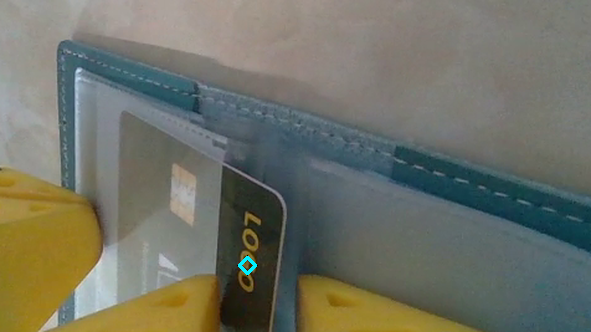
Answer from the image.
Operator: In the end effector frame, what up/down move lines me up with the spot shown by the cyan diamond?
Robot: up 0.1 inches
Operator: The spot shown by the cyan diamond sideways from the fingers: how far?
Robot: left 0.1 inches
